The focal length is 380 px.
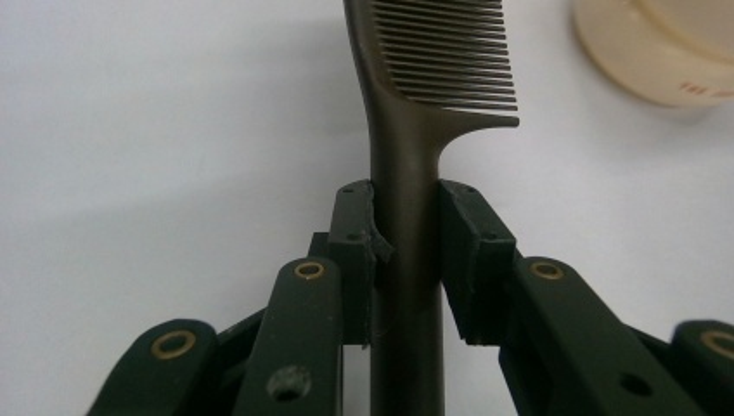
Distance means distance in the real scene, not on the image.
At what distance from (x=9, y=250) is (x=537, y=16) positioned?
254mm

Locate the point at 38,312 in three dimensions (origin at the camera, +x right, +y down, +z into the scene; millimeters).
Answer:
(-105, 33, 119)

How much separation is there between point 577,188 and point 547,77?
60 millimetres

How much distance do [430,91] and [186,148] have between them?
10.2 centimetres

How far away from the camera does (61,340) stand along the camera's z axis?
11.8 centimetres

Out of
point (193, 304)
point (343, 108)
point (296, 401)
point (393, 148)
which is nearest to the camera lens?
point (296, 401)

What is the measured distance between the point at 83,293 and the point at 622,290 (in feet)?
0.664

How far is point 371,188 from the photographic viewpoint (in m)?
0.094

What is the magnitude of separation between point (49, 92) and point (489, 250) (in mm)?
171

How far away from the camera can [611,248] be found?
0.529 feet

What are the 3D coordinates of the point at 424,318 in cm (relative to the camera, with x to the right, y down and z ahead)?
(1.3, 2.5, 8.4)

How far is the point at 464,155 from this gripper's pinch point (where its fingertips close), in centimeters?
6.8

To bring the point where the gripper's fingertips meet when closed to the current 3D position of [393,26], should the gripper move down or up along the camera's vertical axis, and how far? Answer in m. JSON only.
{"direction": "up", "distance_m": 0.047}

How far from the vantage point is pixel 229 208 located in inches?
5.55

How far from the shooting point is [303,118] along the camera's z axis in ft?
0.520

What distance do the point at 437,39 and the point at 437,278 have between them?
0.059 m

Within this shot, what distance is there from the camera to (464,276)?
0.259 ft

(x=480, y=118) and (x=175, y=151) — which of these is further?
(x=175, y=151)

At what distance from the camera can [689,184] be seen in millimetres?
180

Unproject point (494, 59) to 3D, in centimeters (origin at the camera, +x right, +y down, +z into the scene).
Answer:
(3.2, -3.8, 9.5)

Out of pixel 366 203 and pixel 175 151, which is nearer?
pixel 366 203

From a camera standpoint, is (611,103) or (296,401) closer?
(296,401)

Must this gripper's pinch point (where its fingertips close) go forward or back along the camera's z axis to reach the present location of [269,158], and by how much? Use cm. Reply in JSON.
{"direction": "forward", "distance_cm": 3.8}

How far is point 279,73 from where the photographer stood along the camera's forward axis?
0.539 feet

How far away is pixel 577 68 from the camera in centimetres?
19.3

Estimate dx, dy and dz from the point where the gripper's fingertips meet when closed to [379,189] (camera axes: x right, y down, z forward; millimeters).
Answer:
(-7, -6, -20)

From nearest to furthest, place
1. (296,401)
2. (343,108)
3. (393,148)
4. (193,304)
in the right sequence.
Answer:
(296,401) < (393,148) < (193,304) < (343,108)
